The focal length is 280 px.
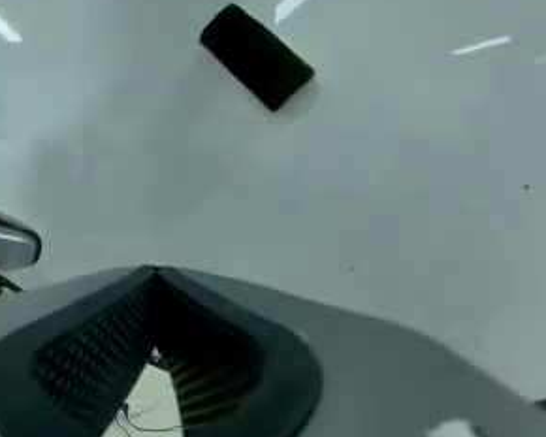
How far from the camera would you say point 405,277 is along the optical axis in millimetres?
299

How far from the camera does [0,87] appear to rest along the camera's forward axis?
336 mm

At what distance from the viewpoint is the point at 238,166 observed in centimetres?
29.6

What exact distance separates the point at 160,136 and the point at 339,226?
0.214 m

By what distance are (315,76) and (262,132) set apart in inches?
3.00

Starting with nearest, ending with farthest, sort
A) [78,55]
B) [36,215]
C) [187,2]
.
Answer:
1. [187,2]
2. [78,55]
3. [36,215]

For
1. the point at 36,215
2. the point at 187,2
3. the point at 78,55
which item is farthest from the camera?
the point at 36,215

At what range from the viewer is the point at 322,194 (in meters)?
0.291

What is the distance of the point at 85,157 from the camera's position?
32.7 centimetres

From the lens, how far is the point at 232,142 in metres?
0.291

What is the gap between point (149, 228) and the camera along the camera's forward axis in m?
0.330

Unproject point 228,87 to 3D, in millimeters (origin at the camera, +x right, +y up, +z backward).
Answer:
(-40, 135, -277)

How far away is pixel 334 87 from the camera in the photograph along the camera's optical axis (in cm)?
26.4

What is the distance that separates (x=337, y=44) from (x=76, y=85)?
350mm

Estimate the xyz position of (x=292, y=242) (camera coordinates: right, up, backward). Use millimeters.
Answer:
(20, -23, -306)

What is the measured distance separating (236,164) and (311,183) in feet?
0.254

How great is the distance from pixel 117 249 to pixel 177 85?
0.230m

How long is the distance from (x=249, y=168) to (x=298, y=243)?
0.294 ft

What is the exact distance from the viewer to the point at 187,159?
0.992 feet

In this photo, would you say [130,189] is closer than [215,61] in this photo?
No

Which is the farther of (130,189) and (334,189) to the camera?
(130,189)

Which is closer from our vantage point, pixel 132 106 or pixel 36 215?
pixel 132 106

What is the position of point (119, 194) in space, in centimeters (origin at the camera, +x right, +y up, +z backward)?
(-19.1, 2.2, -32.9)
